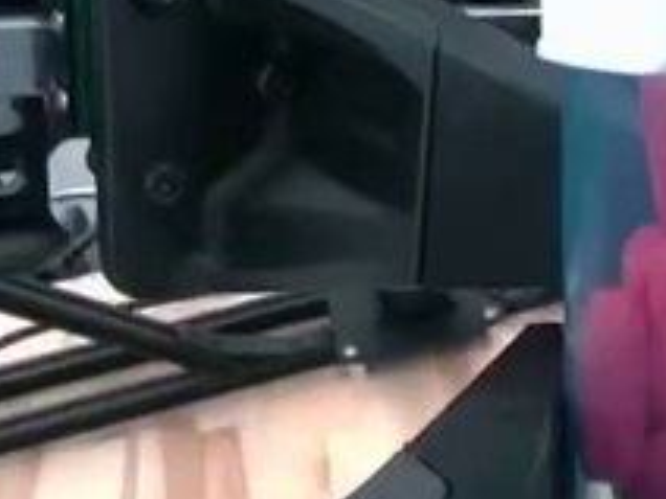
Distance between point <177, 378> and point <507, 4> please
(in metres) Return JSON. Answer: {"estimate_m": 0.667}
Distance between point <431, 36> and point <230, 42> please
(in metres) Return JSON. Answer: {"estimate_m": 0.032}
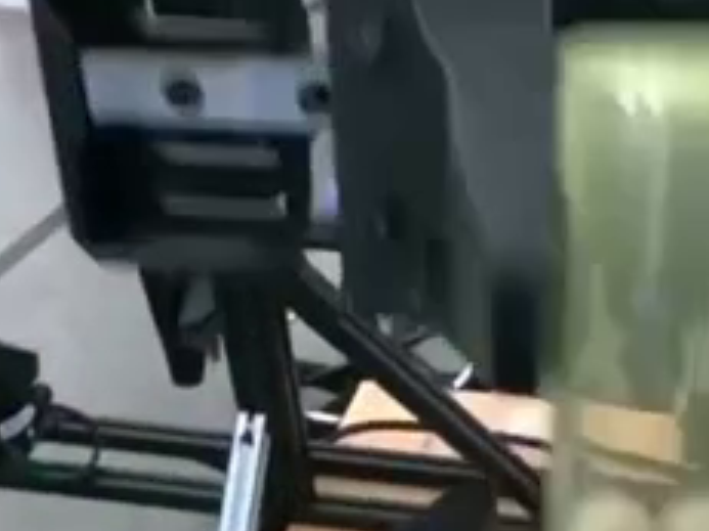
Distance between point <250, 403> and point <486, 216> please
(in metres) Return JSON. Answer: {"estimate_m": 0.667}
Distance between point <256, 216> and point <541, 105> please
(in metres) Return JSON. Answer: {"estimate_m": 0.086}
